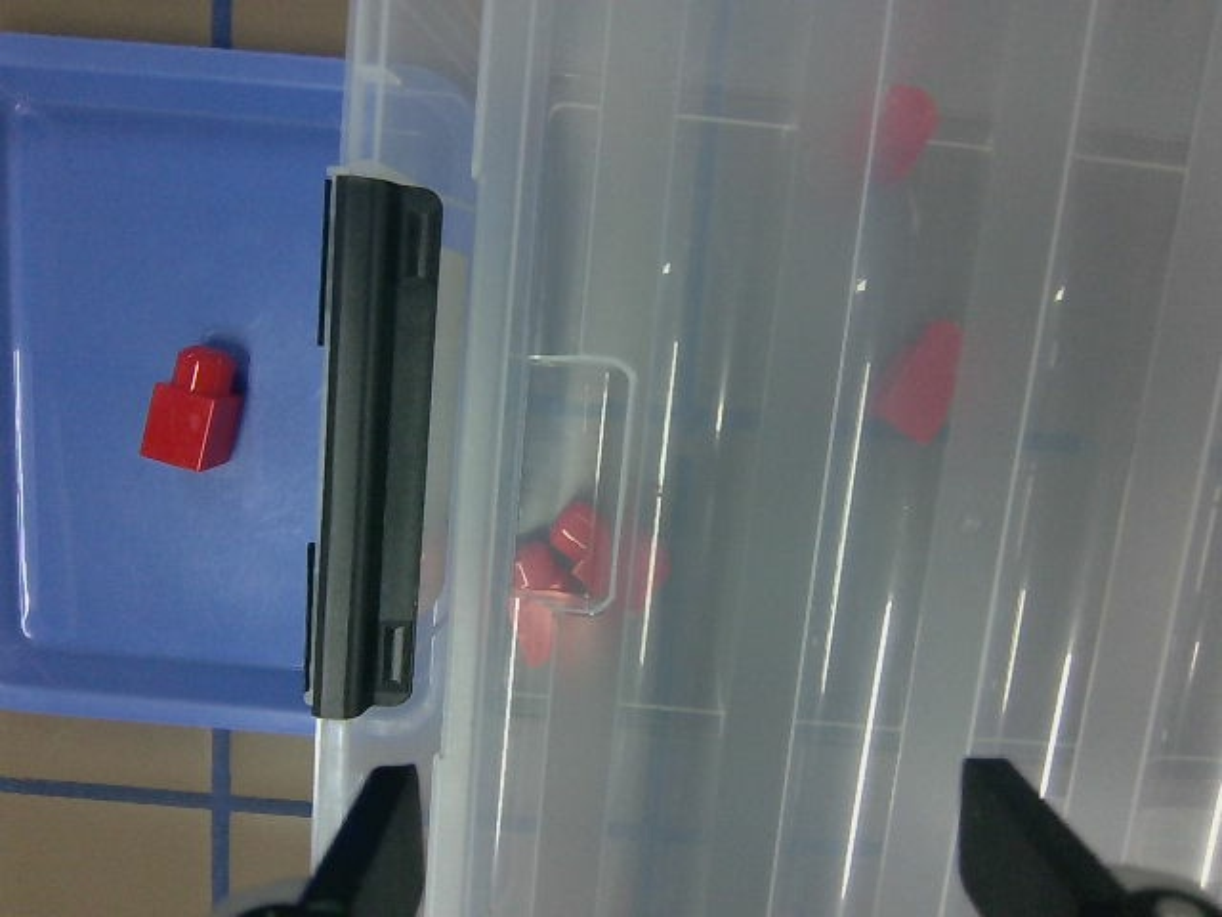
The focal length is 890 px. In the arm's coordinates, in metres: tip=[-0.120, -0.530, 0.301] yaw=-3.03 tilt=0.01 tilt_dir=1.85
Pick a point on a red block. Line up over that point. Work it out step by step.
Red block: pixel (193, 409)
Going straight down, the gripper lands at: (642, 497)
Error right in the picture ≈ -0.217 m
Error up in the picture ≈ 0.054 m
Picture right, in the arm's axes = (cos(yaw), sin(yaw)) = (cos(-3.03), sin(-3.03)) = (-0.994, -0.111)
Picture up, in the arm's axes = (-sin(yaw), cos(yaw)) = (0.111, -0.994)
Move = error right · picture right + error up · picture up = -0.217 · (-0.994, -0.111) + 0.054 · (0.111, -0.994) = (0.222, -0.030) m
Target = tip + move = (-0.120, -0.530) + (0.222, -0.030) = (0.102, -0.560) m
Length of the move = √(0.222² + (-0.030)²) = 0.224 m
Lined up to begin with (within 0.02 m)? 0.224 ≥ 0.02, so no
